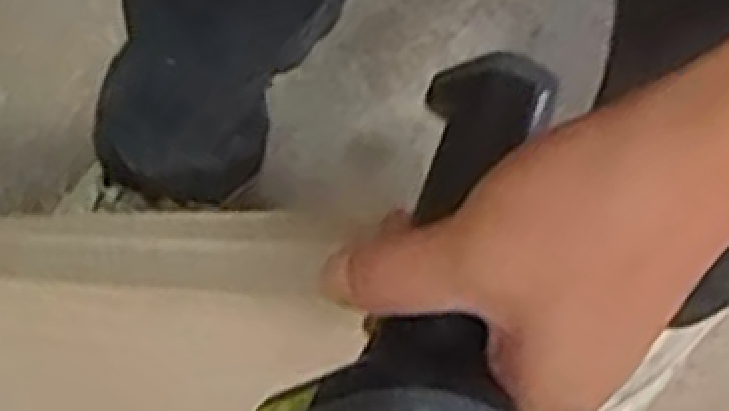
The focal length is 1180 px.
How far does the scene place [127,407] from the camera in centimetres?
60.6

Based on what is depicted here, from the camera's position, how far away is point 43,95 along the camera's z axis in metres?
1.01

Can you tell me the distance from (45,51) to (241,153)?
0.887 feet

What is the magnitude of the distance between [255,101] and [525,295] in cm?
54.3

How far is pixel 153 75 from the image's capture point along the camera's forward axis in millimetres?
778

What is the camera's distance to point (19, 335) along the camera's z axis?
2.016 feet

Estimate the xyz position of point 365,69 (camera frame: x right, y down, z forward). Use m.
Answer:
(0.000, -0.123, 1.066)

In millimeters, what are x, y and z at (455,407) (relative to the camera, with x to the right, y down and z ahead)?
(25, 57, 339)

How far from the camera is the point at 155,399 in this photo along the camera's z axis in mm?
605

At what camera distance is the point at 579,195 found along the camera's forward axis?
33.5 cm

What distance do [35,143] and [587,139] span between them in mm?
734

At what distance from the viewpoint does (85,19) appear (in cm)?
104.6

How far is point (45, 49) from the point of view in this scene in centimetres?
103.7

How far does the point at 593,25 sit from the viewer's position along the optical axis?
111.8cm

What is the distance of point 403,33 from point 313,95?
0.10m

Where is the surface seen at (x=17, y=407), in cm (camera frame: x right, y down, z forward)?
(-18.4, 10.8, 60.6)
